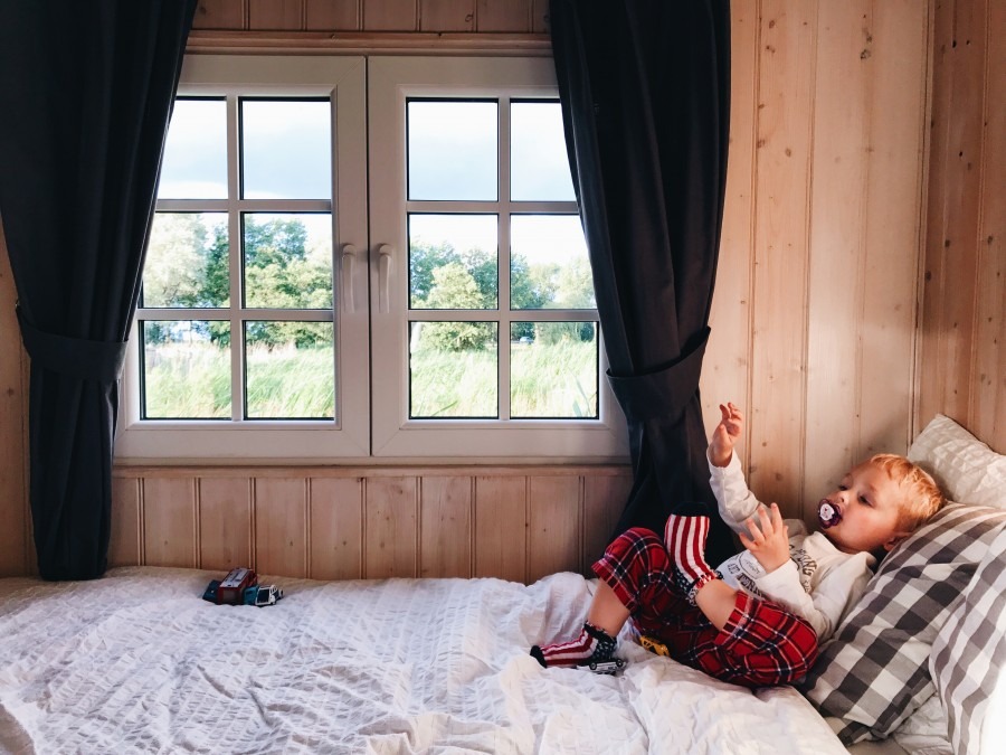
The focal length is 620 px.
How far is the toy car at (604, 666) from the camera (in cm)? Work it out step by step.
Edges: (587, 666), (625, 666)
Real size: about 7.8 cm
Size in the image = 625 - 587 = 38 px
Depth = focal length * real size / size in the image = 620 * 7.8 / 38 = 127.3 cm
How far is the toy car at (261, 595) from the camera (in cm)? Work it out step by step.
Edges: (244, 595), (283, 596)
Real size: about 9.8 cm
Size in the image = sqrt((283 - 244)^2 + (596 - 595)^2) = 39 px
Depth = focal length * real size / size in the image = 620 * 9.8 / 39 = 155.8 cm
